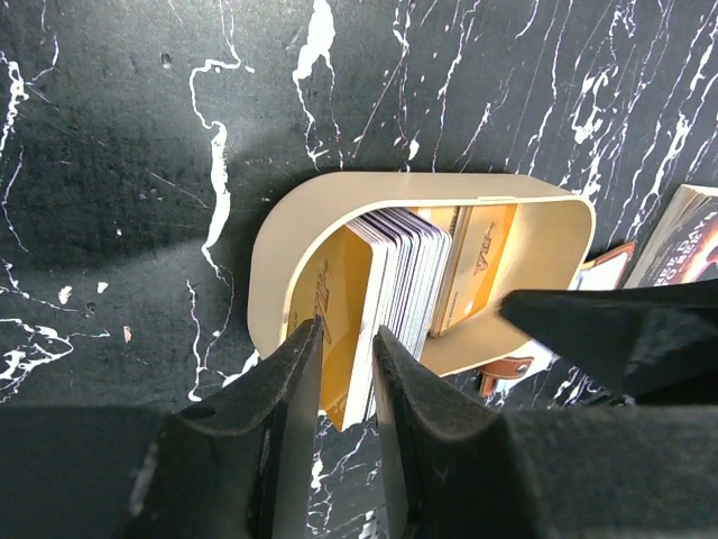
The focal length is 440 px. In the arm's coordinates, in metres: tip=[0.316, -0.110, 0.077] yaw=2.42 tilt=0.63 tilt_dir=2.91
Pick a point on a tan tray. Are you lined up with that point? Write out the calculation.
Tan tray: at (554, 221)
Where the gripper would land, going straight down: (273, 250)
Error right in the image ≈ 0.158 m
Error up in the image ≈ -0.016 m (as if seen from straight overhead; perspective puts the point's pixel above the landing spot)
Image right, in the arm's axes = (cos(yaw), sin(yaw)) = (cos(2.42), sin(2.42)) = (-0.751, 0.661)
Image up, in the arm's axes = (-sin(yaw), cos(yaw)) = (-0.661, -0.751)
Move = error right * image right + error up * image up = 0.158 * (-0.751, 0.661) + (-0.016) * (-0.661, -0.751) = (-0.108, 0.116) m
Goal = tip + move = (0.316, -0.110) + (-0.108, 0.116) = (0.208, 0.006) m
Distance to move = sqrt((-0.108)^2 + 0.116^2) = 0.158 m
Lined up (within 0.02 m)? 0.158 >= 0.02, so no
